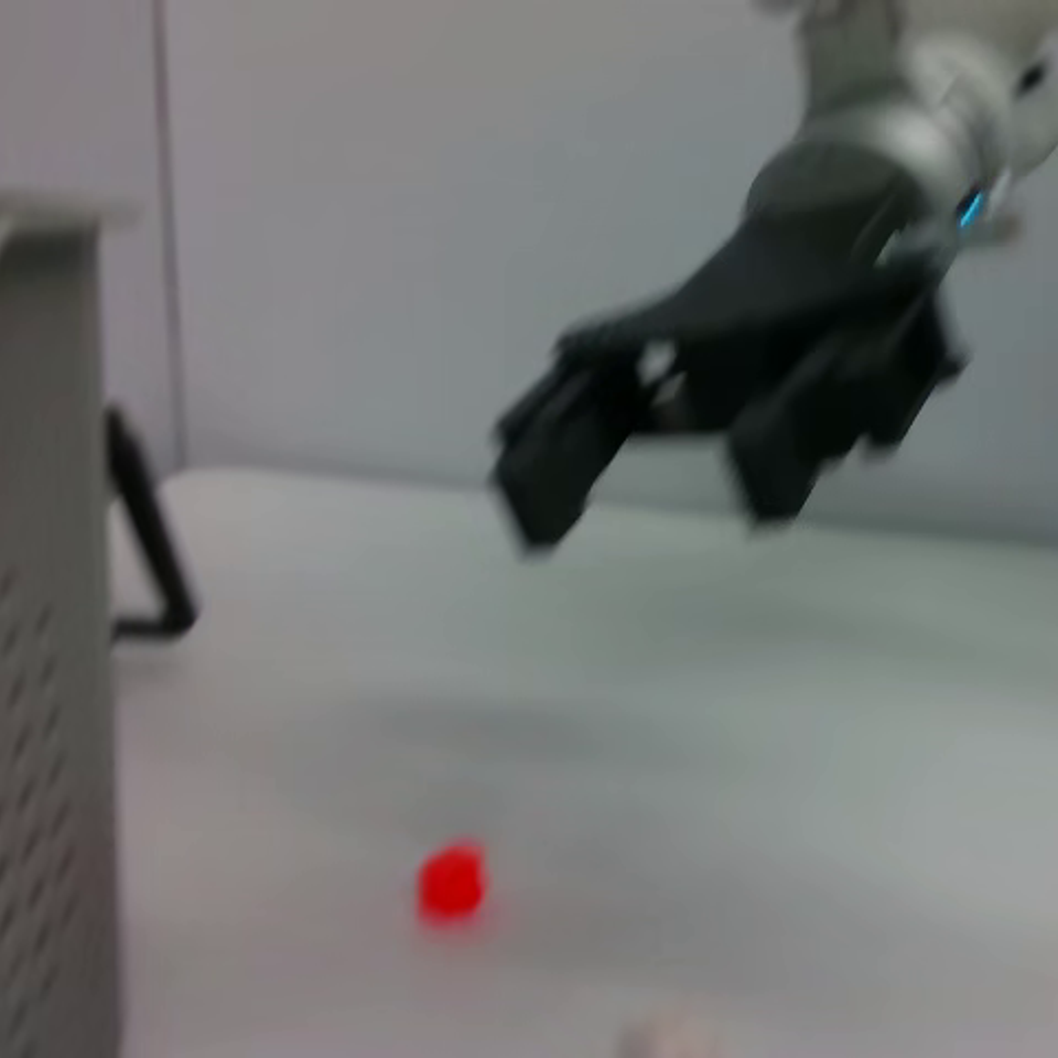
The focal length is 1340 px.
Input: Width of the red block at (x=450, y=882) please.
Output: 1.9 centimeters
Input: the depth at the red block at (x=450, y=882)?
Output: 37.1 centimeters
